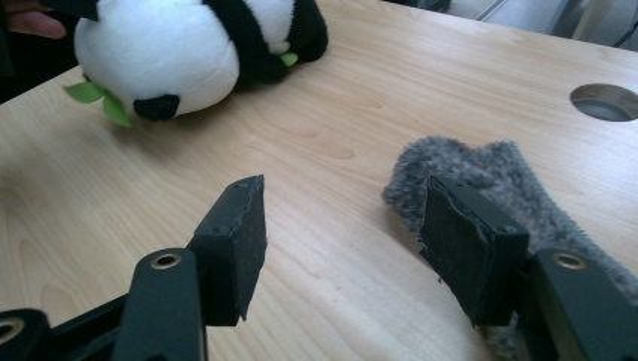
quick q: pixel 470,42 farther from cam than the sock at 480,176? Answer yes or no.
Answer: Yes
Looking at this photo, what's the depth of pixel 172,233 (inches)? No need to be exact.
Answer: 10 in
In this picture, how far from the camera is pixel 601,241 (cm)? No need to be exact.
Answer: 19 cm
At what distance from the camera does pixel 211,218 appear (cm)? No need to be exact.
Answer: 8 cm
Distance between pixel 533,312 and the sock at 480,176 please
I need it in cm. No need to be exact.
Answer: 12 cm
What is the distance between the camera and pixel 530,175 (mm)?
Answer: 196 mm
